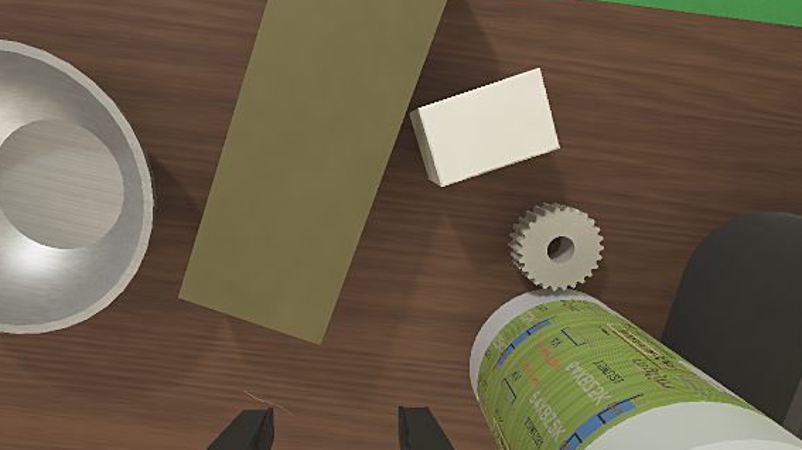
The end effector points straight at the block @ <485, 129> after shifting 47 millimeters to the right and 91 millimeters up.
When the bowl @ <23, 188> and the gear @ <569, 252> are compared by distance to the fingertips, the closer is the gear.
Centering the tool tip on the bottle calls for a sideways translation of 68 millimeters to the right.
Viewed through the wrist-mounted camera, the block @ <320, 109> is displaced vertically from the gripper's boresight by 97 millimeters up.
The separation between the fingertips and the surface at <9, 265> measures 136 millimeters.
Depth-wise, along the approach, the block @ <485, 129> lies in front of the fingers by 16 millimeters.
